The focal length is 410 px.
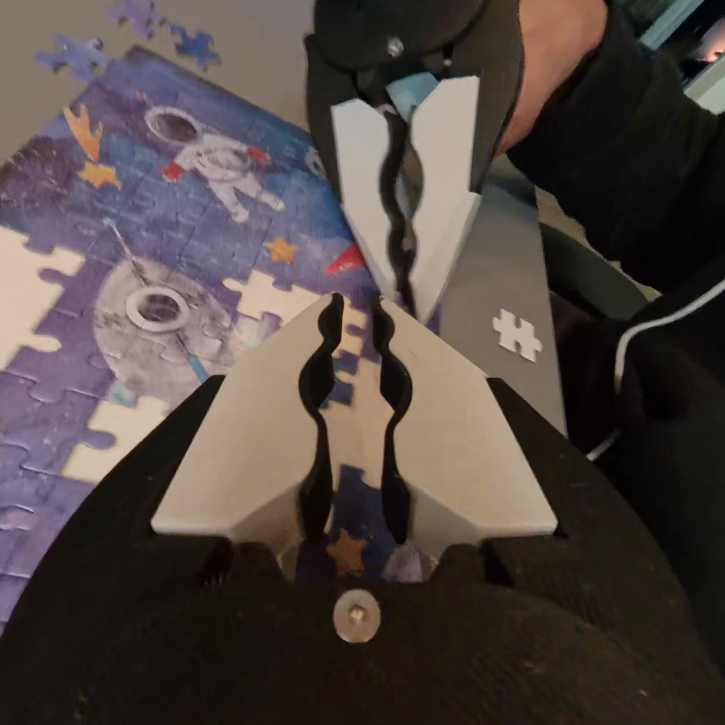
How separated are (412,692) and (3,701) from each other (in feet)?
0.152

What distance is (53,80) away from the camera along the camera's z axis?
0.192m

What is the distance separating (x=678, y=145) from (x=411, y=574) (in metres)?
0.323

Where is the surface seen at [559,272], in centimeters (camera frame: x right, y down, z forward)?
(21.3, -9.9, 43.0)

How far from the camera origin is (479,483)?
2.85 inches

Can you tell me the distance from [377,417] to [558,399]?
13.1cm

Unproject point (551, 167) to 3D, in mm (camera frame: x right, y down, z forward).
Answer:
(132, -137, 274)

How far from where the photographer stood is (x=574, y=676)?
0.047 m

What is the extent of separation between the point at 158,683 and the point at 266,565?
17 millimetres

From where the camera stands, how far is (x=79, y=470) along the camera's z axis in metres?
0.134

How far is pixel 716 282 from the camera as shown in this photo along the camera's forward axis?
0.782ft

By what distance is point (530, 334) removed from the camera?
0.877 feet

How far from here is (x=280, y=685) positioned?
4.7 cm

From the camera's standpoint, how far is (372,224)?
0.580 feet

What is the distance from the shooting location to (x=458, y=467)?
0.247 feet

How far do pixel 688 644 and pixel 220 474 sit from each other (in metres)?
0.071

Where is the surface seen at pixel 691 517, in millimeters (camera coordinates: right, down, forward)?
(158, 73, 198)
